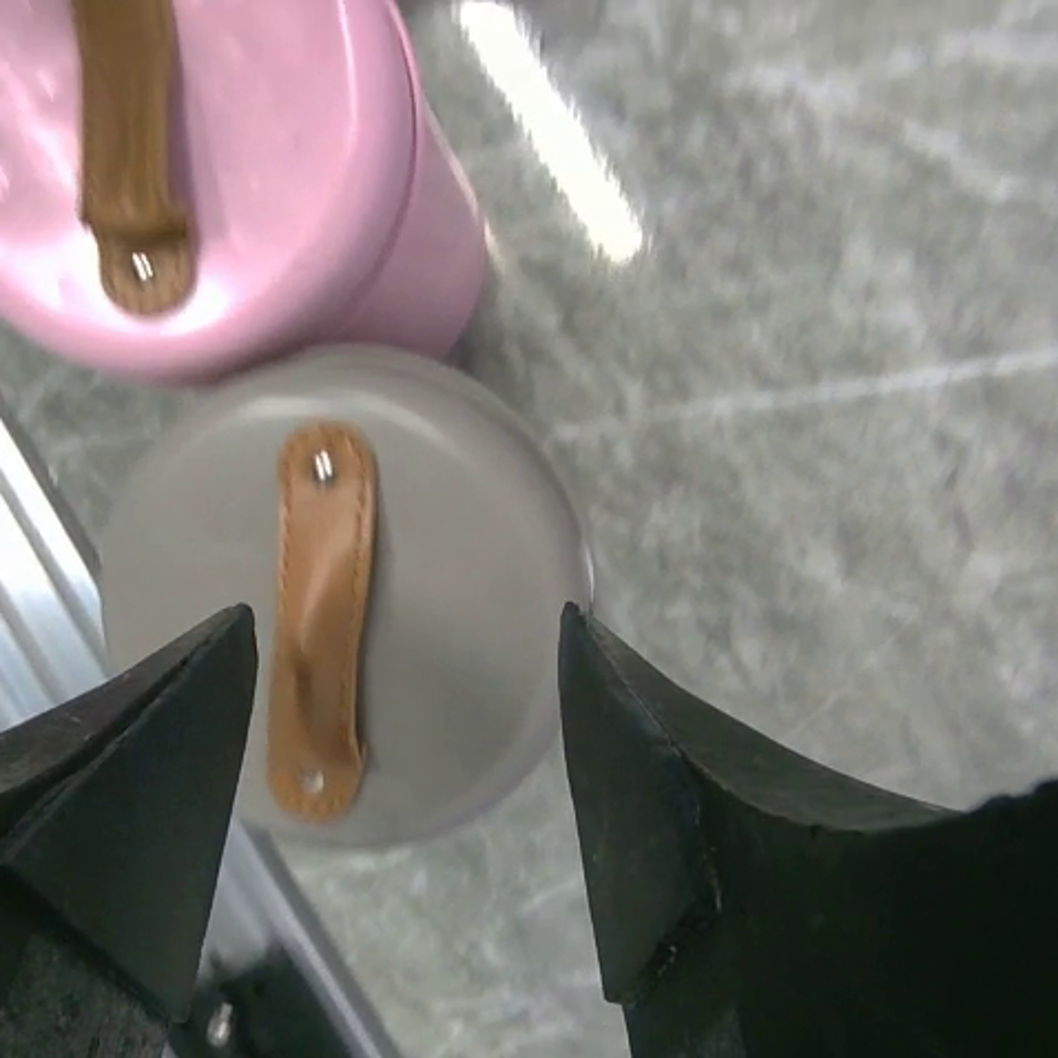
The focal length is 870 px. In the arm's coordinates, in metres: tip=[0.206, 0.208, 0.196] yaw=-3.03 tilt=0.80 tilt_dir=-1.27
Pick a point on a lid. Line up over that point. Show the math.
Lid: at (476, 538)
Going straight down, the gripper lands at: (428, 605)
Error right in the picture ~ 0.010 m
Error up in the picture ~ 0.013 m
Picture right, in the arm's axes = (cos(yaw), sin(yaw)) = (cos(-3.03), sin(-3.03)) = (-0.994, -0.111)
Picture up, in the arm's axes = (-sin(yaw), cos(yaw)) = (0.111, -0.994)
Move = error right * picture right + error up * picture up = 0.010 * (-0.994, -0.111) + 0.013 * (0.111, -0.994) = (-0.008, -0.014) m
New position = tip + move = (0.206, 0.208) + (-0.008, -0.014) = (0.198, 0.194) m
Distance to move = sqrt((-0.008)**2 + (-0.014)**2) = 0.016 m
Already lined up (within 0.02 m)? 0.016 < 0.02, so yes
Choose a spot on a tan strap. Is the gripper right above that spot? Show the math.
Tan strap: at (324, 461)
Going straight down, the gripper lands at: (428, 605)
Error right in the picture ~ -0.020 m
Error up in the picture ~ 0.028 m
Picture right, in the arm's axes = (cos(yaw), sin(yaw)) = (cos(-3.03), sin(-3.03)) = (-0.994, -0.111)
Picture up, in the arm's axes = (-sin(yaw), cos(yaw)) = (0.111, -0.994)
Move = error right * picture right + error up * picture up = -0.020 * (-0.994, -0.111) + 0.028 * (0.111, -0.994) = (0.023, -0.026) m
New position = tip + move = (0.206, 0.208) + (0.023, -0.026) = (0.229, 0.182) m
Distance to move = sqrt(0.023**2 + (-0.026)**2) = 0.035 m
Lined up (within 0.02 m)? 0.035 >= 0.02, so no
